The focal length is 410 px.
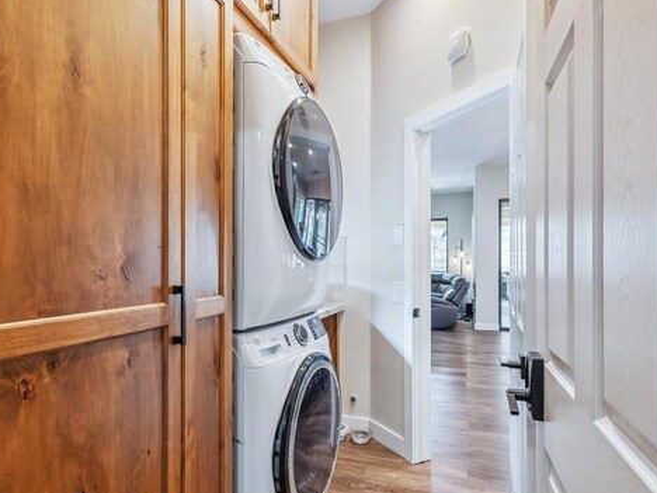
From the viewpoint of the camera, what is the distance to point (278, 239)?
1350 millimetres

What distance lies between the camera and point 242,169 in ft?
4.21

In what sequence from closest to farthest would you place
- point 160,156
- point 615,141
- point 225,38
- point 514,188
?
point 615,141 < point 160,156 < point 225,38 < point 514,188

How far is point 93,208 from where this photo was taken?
2.52 feet

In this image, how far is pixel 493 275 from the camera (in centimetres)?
713

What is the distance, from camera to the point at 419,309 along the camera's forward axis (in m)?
2.50

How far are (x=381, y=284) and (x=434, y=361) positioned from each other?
2.47 meters

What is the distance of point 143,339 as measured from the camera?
90 centimetres

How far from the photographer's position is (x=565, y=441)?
0.75 meters

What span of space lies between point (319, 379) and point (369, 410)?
1442 millimetres

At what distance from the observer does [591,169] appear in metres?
0.63

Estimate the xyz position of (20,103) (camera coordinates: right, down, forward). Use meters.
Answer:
(-0.49, -0.23, 0.64)

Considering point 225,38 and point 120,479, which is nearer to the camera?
point 120,479

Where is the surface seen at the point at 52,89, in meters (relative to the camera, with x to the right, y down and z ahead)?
(-0.47, -0.27, 0.69)

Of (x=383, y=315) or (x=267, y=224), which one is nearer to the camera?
(x=267, y=224)

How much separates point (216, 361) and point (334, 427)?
2.52 feet

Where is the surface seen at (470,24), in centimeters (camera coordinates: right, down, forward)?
(71, -110, 210)

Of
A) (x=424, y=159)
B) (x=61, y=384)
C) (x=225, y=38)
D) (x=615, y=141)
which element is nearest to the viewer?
(x=615, y=141)

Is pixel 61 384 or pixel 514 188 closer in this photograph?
pixel 61 384

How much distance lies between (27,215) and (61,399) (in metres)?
0.33

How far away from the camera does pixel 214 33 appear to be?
1185mm

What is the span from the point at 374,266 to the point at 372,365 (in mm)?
686

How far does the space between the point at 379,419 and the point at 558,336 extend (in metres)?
2.14
